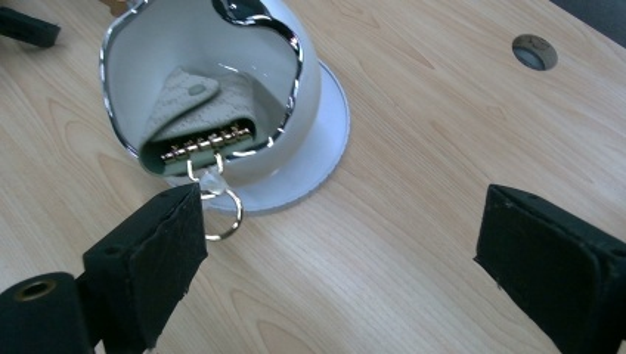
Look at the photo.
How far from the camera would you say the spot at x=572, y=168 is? About 28.8cm.
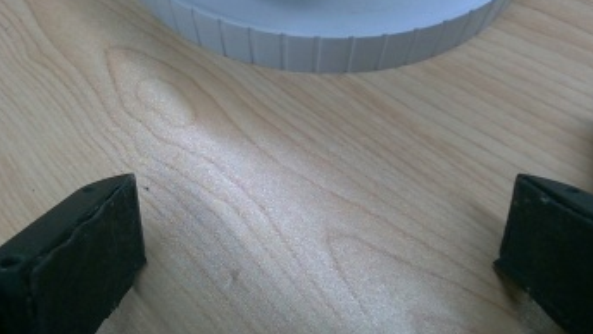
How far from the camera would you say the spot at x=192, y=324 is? About 8.8cm.
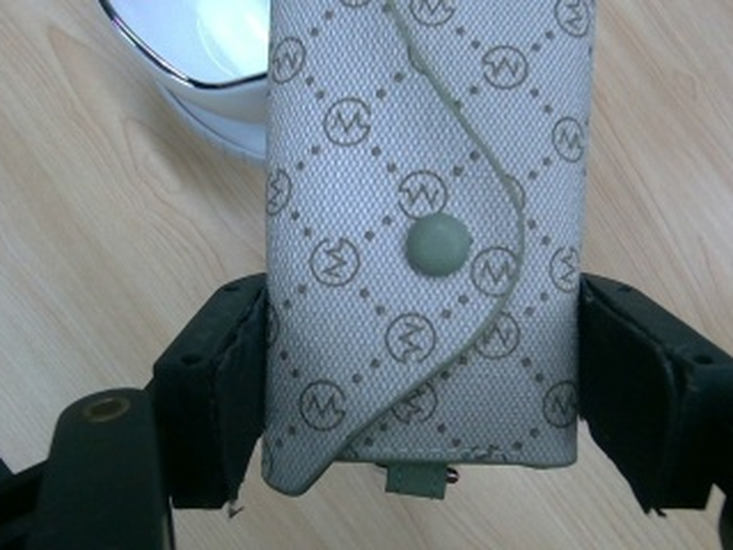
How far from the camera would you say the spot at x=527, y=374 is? About 8.5cm.
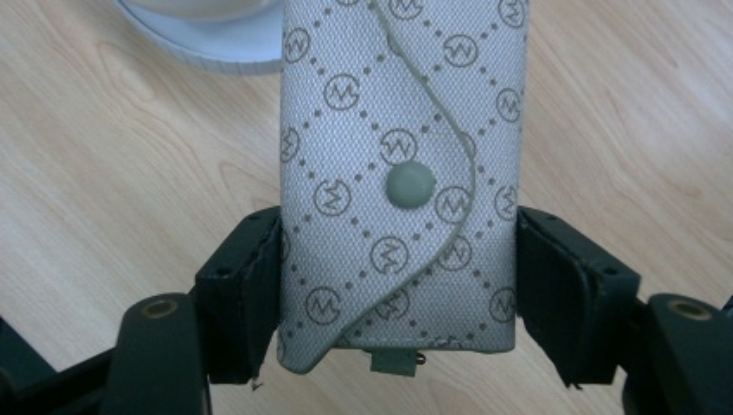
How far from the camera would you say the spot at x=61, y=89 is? About 20.8cm.
